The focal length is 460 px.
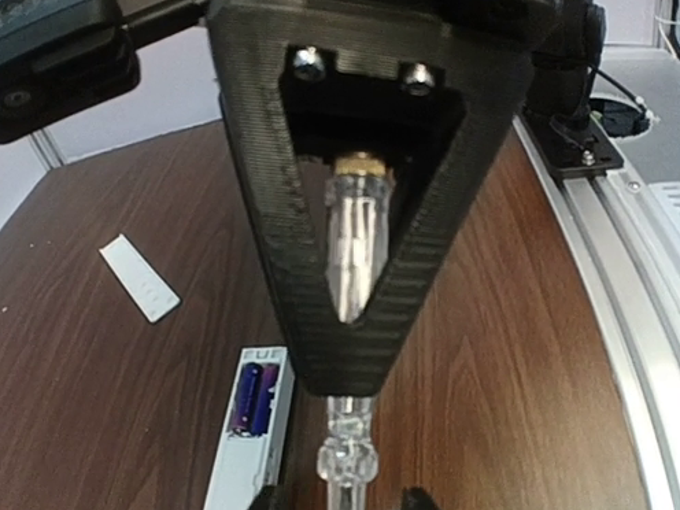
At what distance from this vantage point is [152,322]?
33.9 centimetres

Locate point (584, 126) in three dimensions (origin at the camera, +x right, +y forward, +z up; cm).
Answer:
(22.9, 38.0, 12.1)

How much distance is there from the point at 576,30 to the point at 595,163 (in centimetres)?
11.2

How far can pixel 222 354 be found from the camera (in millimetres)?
301

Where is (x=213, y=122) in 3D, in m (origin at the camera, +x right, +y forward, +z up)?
(-0.176, 0.611, 0.185)

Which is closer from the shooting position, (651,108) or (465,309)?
(465,309)

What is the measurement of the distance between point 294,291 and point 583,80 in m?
0.390

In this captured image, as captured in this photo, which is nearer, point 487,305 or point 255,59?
point 255,59

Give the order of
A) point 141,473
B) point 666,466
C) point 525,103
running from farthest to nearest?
point 525,103 > point 141,473 > point 666,466

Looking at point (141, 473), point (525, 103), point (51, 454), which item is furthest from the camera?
point (525, 103)

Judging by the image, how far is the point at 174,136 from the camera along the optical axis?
0.610 meters

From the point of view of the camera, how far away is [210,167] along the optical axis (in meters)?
0.505

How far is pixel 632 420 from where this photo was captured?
20.0 centimetres

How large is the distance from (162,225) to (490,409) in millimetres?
352

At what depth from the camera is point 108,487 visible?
0.238 m

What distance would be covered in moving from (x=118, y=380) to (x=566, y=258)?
0.331m

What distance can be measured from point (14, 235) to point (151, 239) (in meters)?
0.291

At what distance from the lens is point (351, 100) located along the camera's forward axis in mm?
93

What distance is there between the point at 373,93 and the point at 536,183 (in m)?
0.311

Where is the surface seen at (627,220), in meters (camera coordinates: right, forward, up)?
(0.217, 0.303, 0.028)

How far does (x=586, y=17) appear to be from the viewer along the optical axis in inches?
12.00

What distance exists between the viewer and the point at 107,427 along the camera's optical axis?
27.3 cm
